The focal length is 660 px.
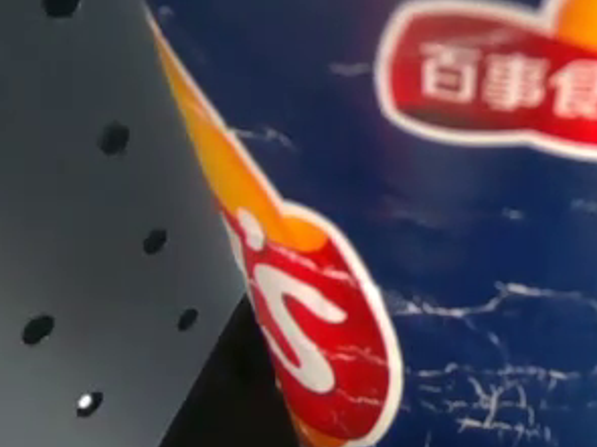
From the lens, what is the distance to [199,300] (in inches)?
5.46

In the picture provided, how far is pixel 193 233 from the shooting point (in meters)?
0.129

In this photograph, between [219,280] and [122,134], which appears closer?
[122,134]

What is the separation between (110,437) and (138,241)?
0.139 feet

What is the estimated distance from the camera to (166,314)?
0.434ft

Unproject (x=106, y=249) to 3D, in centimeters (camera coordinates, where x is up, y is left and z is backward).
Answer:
(-0.4, 3.1, -11.4)

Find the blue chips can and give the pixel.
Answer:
(577, 255)

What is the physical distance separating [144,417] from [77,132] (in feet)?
0.208

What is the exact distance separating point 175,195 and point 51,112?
0.085ft

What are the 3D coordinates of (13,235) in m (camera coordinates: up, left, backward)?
(-0.002, 0.040, -0.101)

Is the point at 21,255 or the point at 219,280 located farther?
the point at 219,280

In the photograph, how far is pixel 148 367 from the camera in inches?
5.32

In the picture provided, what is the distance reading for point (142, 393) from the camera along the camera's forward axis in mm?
137

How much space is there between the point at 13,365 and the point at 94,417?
2.5 centimetres

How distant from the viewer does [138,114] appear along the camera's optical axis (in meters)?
0.113

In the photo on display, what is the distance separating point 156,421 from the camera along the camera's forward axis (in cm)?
14.5

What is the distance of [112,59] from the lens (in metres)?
0.107
